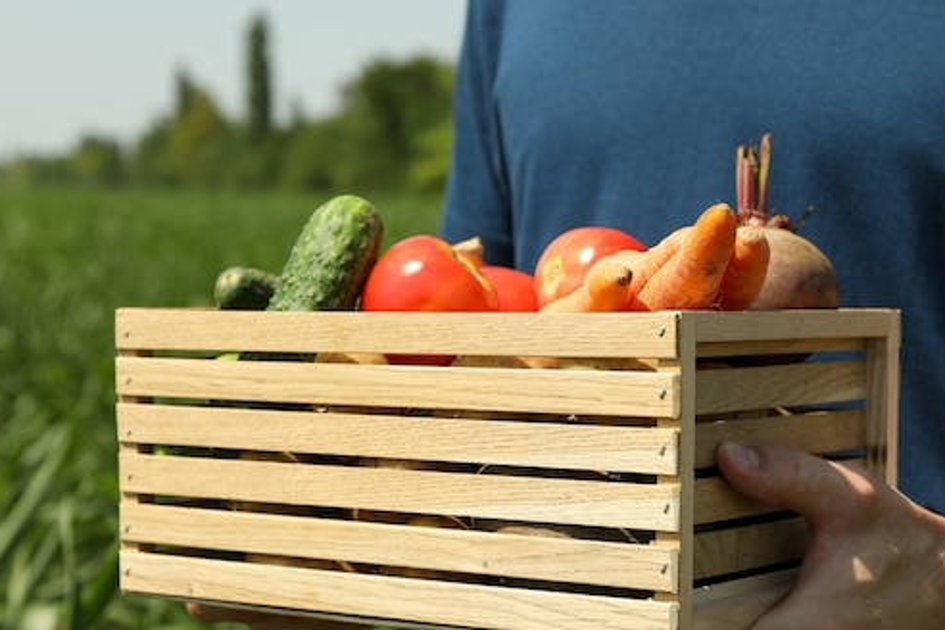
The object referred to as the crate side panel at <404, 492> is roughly 1 ft long.
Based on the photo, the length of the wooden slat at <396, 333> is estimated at 1 ft.
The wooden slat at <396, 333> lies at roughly 4 ft from the camera.
